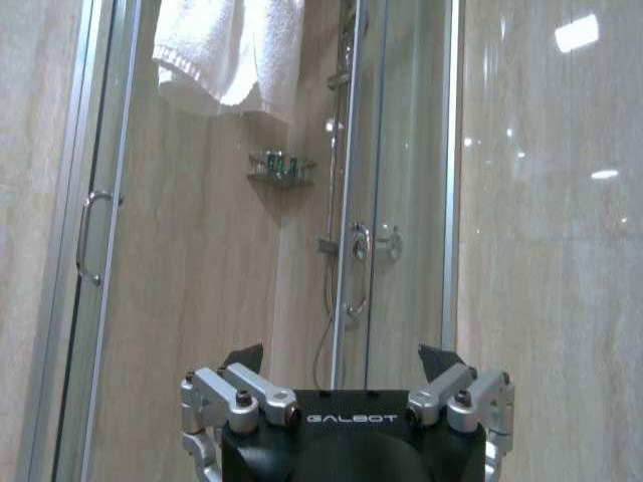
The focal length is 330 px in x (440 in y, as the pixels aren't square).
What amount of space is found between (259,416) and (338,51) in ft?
4.798

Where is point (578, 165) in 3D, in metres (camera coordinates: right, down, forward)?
(0.602, -0.142, 0.776)

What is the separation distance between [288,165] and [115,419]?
980mm

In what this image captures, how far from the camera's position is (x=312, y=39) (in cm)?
158.2

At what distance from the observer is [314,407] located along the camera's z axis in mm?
133

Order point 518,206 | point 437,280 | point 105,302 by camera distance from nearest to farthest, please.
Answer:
1. point 105,302
2. point 518,206
3. point 437,280

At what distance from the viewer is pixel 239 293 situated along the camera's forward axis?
1.434 meters

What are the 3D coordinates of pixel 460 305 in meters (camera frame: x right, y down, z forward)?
(0.393, 0.131, 0.946)

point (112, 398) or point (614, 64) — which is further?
point (112, 398)

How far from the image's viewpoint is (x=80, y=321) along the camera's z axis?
717 millimetres

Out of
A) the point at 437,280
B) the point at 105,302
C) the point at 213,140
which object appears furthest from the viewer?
the point at 213,140

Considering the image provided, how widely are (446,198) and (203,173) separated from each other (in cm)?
93.6

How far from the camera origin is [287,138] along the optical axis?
5.344 feet

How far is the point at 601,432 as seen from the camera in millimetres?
704

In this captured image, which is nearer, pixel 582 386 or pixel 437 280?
pixel 582 386

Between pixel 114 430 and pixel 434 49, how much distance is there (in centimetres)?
143.8

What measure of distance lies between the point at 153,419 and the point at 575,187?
55.09 inches

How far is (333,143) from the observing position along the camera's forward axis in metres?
1.394

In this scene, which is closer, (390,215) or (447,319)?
(447,319)

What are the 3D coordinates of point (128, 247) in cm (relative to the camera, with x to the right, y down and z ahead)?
(-67.9, 0.7, 113.6)

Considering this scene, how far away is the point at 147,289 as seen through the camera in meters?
1.176

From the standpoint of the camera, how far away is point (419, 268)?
1067mm

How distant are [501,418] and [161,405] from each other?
130.4cm
